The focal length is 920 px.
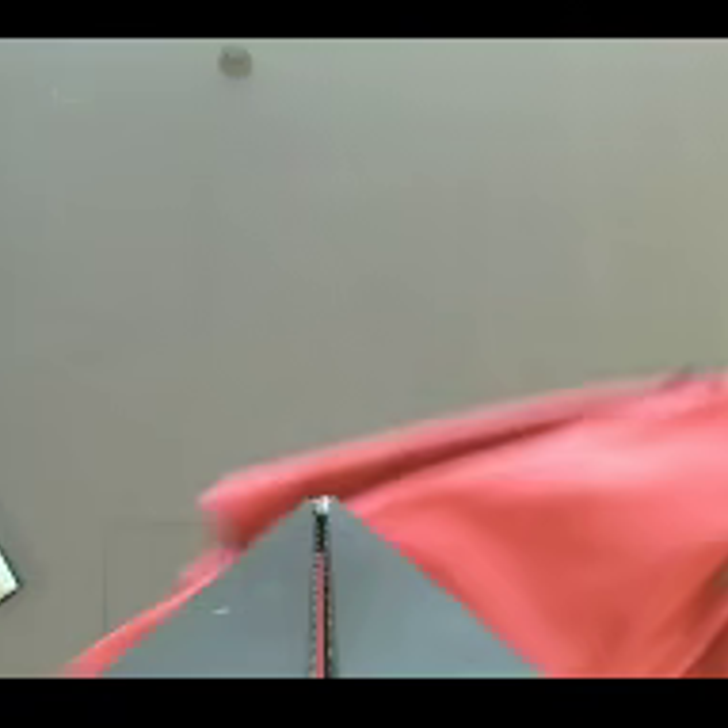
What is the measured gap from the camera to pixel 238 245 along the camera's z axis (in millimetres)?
507

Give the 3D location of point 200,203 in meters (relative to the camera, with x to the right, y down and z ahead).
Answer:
(-0.092, -0.090, 0.511)

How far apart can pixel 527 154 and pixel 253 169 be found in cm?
15.6

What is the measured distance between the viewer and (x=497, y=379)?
49.9 centimetres

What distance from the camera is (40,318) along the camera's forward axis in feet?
1.61

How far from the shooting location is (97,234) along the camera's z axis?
504mm

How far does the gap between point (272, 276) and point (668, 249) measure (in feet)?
0.73

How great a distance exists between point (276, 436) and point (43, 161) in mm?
206

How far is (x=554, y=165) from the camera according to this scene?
528 mm

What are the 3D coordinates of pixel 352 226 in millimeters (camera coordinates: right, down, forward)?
(-6, -77, 513)

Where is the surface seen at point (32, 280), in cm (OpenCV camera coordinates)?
(-18.3, -4.6, 49.6)

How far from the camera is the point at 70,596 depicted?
0.46m

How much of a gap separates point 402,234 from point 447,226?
0.03m

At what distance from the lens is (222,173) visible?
1.692 ft

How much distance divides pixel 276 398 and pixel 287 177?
0.13 meters

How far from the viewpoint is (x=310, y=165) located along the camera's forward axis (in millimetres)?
520

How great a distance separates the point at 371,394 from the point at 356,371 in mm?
15

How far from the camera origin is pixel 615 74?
54.3 centimetres
